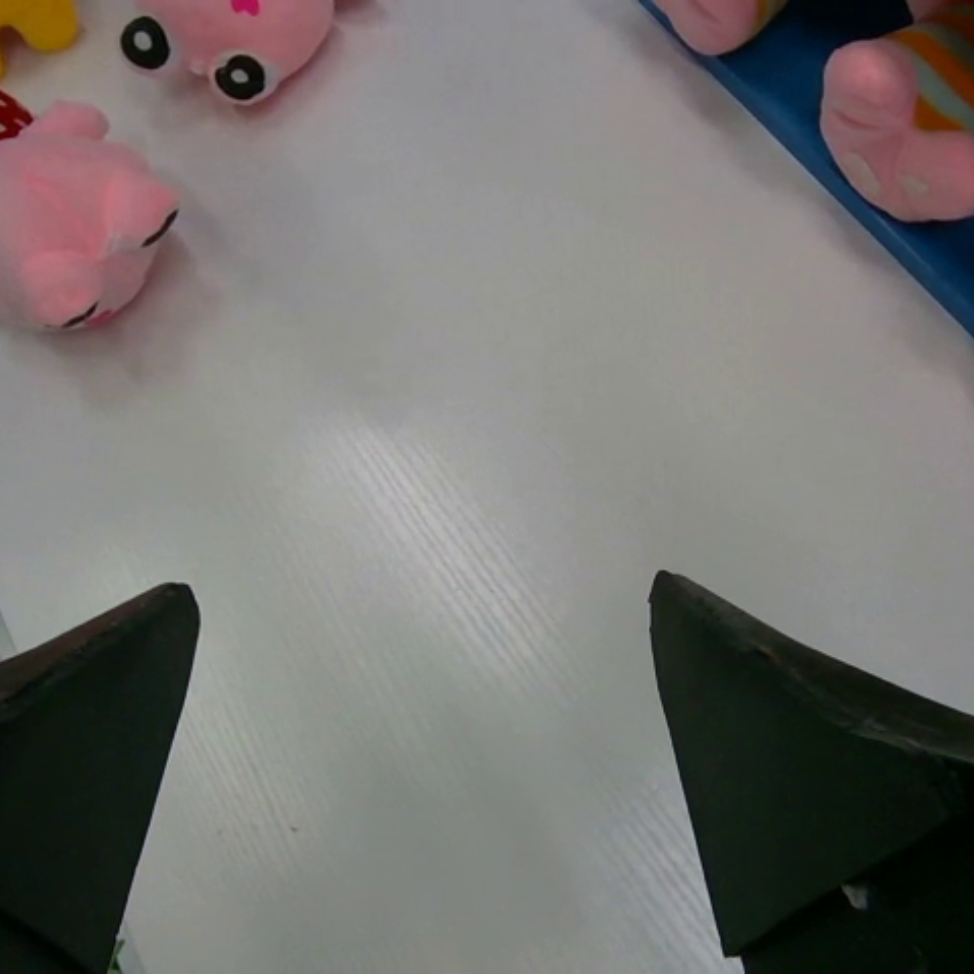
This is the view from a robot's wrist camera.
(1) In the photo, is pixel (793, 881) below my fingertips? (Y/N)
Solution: Y.
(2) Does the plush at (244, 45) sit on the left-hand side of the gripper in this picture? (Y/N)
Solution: Y.
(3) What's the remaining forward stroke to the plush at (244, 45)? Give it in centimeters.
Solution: 41.1
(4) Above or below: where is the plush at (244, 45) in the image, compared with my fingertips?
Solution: Above.
